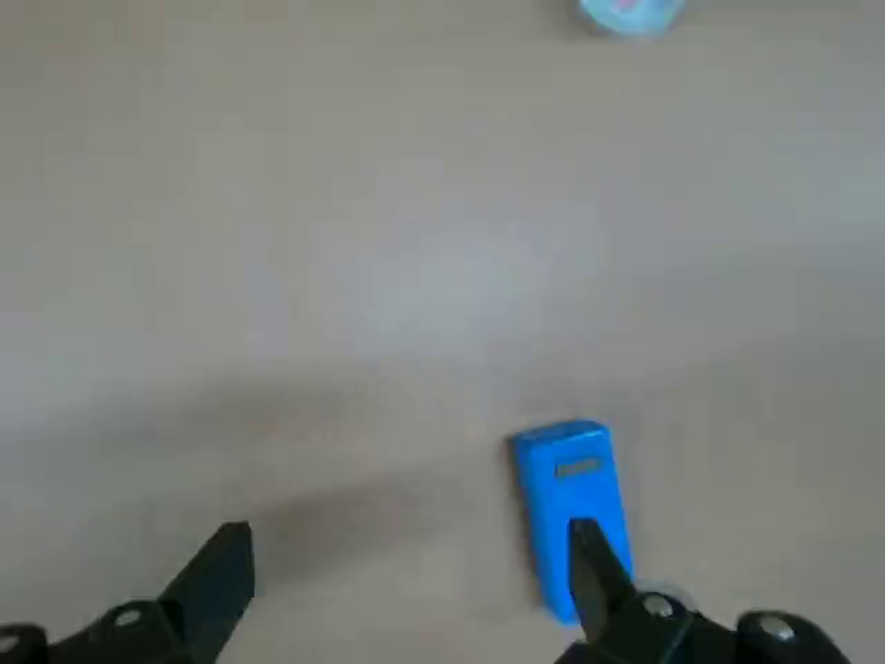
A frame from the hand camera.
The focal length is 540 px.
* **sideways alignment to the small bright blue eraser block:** 78 millimeters right
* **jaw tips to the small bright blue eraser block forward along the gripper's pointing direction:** 154 millimeters
